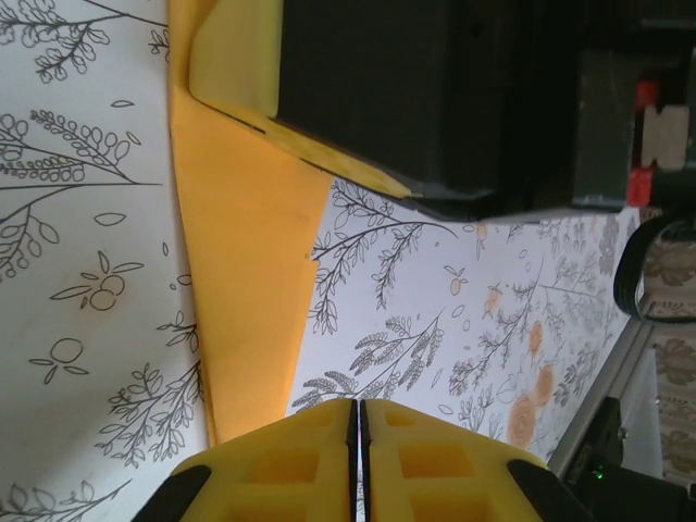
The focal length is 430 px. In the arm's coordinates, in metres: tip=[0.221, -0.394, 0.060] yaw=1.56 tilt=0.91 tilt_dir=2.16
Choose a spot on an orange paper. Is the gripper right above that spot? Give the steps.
Orange paper: pixel (252, 201)
Spot straight below the gripper: (251, 381)
Gap right in the picture ≈ 0.000 m
Gap up in the picture ≈ 0.053 m
Picture right, in the arm's axes = (cos(yaw), sin(yaw)) = (cos(1.56), sin(1.56)) = (0.011, 1.000)
Picture up, in the arm's axes = (-sin(yaw), cos(yaw)) = (-1.000, 0.011)
Move = gap right · picture right + gap up · picture up = 0.000 · (0.011, 1.000) + 0.053 · (-1.000, 0.011) = (-0.053, 0.001) m
Goal = tip + move = (0.221, -0.394) + (-0.053, 0.001) = (0.168, -0.393) m
Distance to move = √((-0.053)² + 0.001²) = 0.053 m
Lined up (within 0.02 m)? 0.053 ≥ 0.02, so no
